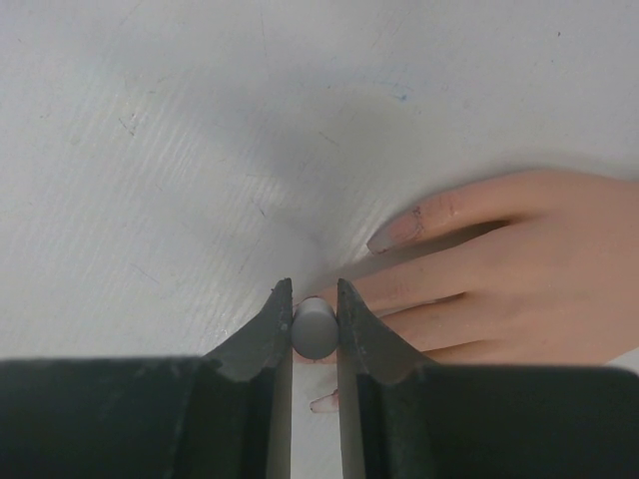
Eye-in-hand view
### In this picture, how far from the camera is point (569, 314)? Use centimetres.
roughly 14.3 centimetres

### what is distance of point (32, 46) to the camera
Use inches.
roughly 6.3 inches

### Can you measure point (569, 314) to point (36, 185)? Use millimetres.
roughly 223 millimetres

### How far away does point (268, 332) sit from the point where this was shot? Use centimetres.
roughly 9.4 centimetres

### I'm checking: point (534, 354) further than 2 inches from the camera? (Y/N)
Y

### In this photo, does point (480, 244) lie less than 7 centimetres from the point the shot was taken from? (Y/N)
N

